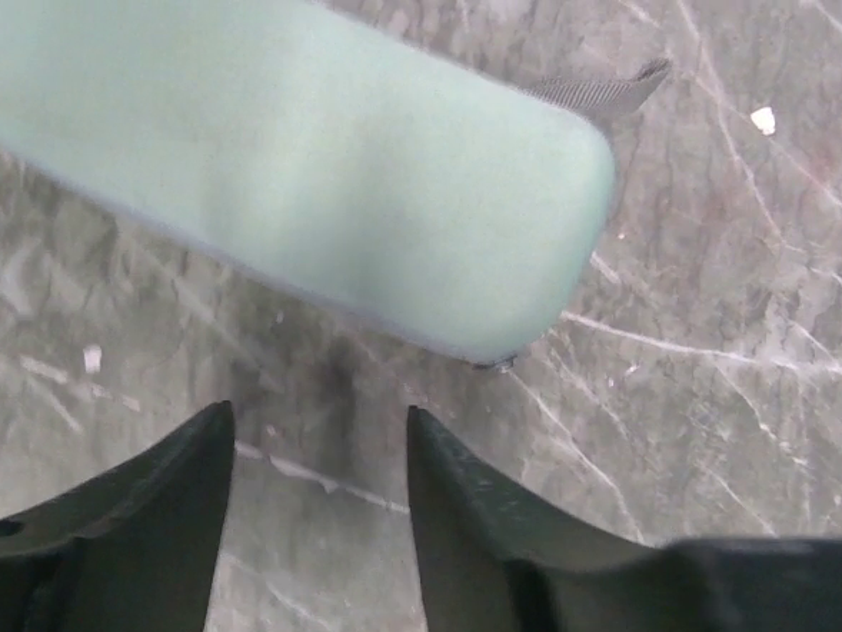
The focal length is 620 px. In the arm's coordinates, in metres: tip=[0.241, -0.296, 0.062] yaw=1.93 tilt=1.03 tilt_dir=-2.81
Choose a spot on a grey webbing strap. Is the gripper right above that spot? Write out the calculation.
Grey webbing strap: pixel (612, 99)
Where the gripper would land: (318, 422)
Offset right in the image ≈ 0.100 m
Offset up in the image ≈ 0.113 m
Image right, in the arm's axes = (cos(yaw), sin(yaw)) = (cos(1.93), sin(1.93)) = (-0.352, 0.936)
Image up, in the arm's axes = (-sin(yaw), cos(yaw)) = (-0.936, -0.352)
Move = offset right * image right + offset up * image up = 0.100 * (-0.352, 0.936) + 0.113 * (-0.936, -0.352) = (-0.141, 0.054) m
Target = tip + move = (0.241, -0.296) + (-0.141, 0.054) = (0.100, -0.242) m
Distance to move = sqrt((-0.141)^2 + 0.054^2) = 0.151 m
Lined up (within 0.02 m)? 0.151 >= 0.02, so no
